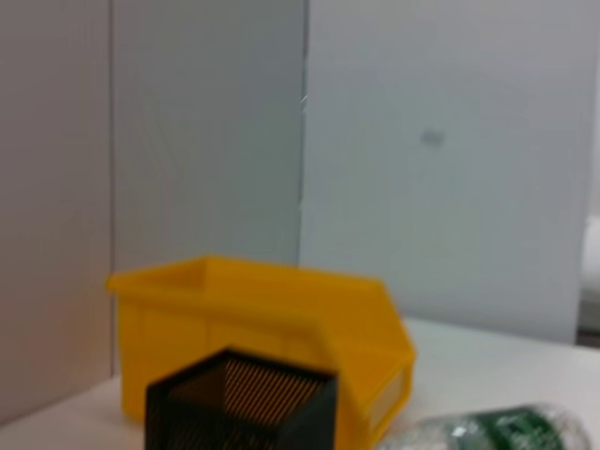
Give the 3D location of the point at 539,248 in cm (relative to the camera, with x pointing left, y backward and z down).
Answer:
(-32.6, -76.5, 2.8)

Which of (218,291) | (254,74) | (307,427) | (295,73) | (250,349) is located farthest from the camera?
(295,73)

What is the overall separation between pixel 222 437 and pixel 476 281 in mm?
621

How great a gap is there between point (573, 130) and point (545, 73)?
82 millimetres

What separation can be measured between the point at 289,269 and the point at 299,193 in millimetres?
381

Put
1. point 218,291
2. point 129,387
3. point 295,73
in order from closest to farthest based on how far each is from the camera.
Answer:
1. point 129,387
2. point 218,291
3. point 295,73

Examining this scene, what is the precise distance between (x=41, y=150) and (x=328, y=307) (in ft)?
0.87

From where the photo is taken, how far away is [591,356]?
2.187 ft

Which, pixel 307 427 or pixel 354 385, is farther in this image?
pixel 354 385

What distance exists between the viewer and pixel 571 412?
1.676 ft

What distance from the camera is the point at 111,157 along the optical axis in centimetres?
51.8

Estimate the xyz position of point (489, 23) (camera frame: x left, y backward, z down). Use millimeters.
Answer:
(-258, -760, -269)

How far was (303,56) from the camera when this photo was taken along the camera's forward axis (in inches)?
33.77

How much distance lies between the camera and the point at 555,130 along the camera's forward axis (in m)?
0.74

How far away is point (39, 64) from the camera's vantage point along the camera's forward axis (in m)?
0.44

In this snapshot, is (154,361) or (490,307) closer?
(154,361)

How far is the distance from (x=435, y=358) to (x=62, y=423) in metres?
0.39

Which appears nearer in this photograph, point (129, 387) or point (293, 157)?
point (129, 387)

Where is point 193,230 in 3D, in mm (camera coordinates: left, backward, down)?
(112, -640, 3)

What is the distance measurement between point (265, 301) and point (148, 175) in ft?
0.56

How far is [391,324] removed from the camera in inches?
18.72

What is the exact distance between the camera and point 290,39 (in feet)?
2.67

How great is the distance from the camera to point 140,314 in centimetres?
43.4
